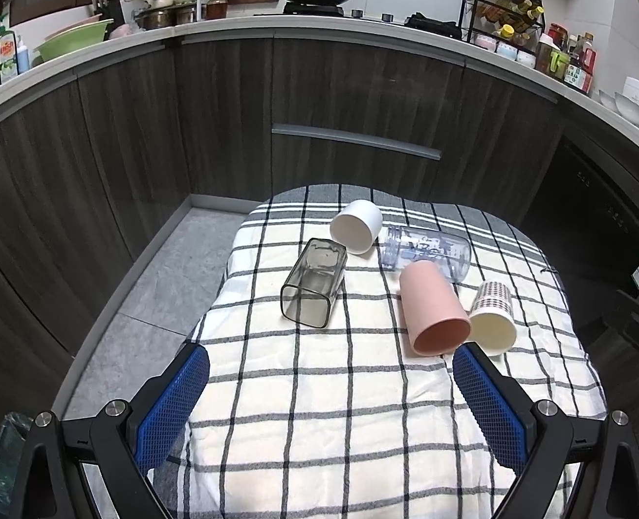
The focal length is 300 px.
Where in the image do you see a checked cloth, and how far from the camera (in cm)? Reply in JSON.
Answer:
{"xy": [325, 417], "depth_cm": 27.5}

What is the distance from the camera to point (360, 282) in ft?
1.356

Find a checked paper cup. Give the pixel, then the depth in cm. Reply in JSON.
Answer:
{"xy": [493, 314], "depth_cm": 30.0}

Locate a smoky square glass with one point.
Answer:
(314, 281)

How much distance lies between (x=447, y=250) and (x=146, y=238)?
39.48 inches

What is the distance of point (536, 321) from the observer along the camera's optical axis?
369 millimetres

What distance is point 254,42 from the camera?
753 millimetres

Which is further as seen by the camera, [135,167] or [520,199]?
[520,199]

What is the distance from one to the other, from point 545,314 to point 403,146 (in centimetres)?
72.7

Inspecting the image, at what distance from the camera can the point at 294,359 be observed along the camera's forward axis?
32.1cm

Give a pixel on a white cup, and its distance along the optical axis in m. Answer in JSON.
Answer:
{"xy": [358, 226], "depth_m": 0.418}

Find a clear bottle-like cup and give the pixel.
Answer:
(425, 253)

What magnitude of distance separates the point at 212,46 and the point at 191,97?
0.702ft

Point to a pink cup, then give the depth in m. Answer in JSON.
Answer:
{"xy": [432, 310], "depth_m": 0.306}

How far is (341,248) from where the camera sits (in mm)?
371

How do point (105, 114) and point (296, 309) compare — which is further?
point (105, 114)

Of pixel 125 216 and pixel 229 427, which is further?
pixel 125 216

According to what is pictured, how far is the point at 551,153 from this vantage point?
0.763 metres

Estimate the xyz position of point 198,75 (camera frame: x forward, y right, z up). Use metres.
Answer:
(0.849, -0.430, 0.643)

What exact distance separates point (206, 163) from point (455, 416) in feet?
3.848

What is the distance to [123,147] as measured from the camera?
731 mm

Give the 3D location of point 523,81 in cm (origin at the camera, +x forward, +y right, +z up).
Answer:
(65.5, 63.6, 56.4)

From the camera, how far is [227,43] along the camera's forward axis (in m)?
0.760
